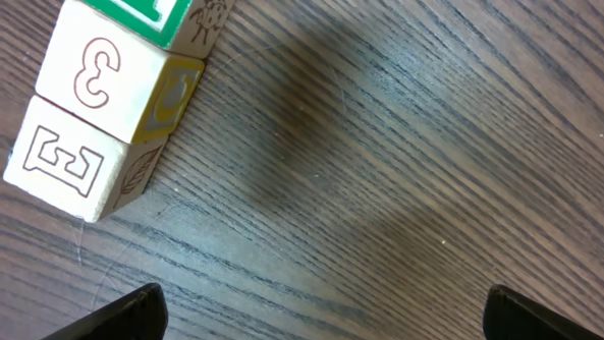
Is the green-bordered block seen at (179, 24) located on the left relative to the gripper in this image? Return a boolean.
True
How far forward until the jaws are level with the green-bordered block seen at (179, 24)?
2.7 cm.
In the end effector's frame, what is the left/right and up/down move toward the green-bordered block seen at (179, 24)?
Left 3.9 cm and up 7.3 cm.
